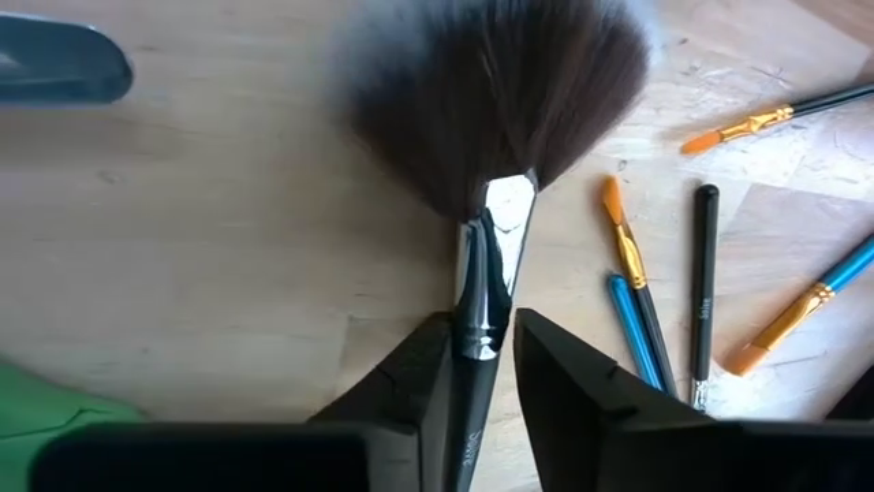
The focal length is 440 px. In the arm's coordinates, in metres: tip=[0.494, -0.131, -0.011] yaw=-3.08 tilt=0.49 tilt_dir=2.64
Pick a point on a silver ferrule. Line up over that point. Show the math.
Silver ferrule: pixel (493, 234)
Where the gripper would land: (481, 327)
Gap right in the image ~ -0.001 m
Gap up in the image ~ 0.030 m
Image right, in the arm's axes = (cos(yaw), sin(yaw)) = (cos(-3.08), sin(-3.08)) = (-0.998, -0.062)
Image up, in the arm's axes = (-sin(yaw), cos(yaw)) = (0.062, -0.998)
Move = gap right * image right + gap up * image up = -0.001 * (-0.998, -0.062) + 0.030 * (0.062, -0.998) = (0.003, -0.030) m
Goal = tip + move = (0.494, -0.131) + (0.003, -0.030) = (0.497, -0.161) m
Distance to move = sqrt(0.003**2 + (-0.030)**2) = 0.030 m
Lined up before moving (within 0.02 m)? 0.030 >= 0.02, so no
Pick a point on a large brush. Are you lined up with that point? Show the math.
Large brush: pixel (496, 82)
Where the gripper would land: (481, 327)
Gap right in the image ~ 0.001 m
Gap up in the image ~ 0.058 m
Image right, in the arm's axes = (cos(yaw), sin(yaw)) = (cos(-3.08), sin(-3.08)) = (-0.998, -0.062)
Image up, in the arm's axes = (-sin(yaw), cos(yaw)) = (0.062, -0.998)
Move = gap right * image right + gap up * image up = 0.001 * (-0.998, -0.062) + 0.058 * (0.062, -0.998) = (0.003, -0.058) m
Goal = tip + move = (0.494, -0.131) + (0.003, -0.058) = (0.497, -0.189) m
Distance to move = sqrt(0.003**2 + (-0.058)**2) = 0.058 m
Lined up (within 0.02 m)? 0.058 >= 0.02, so no
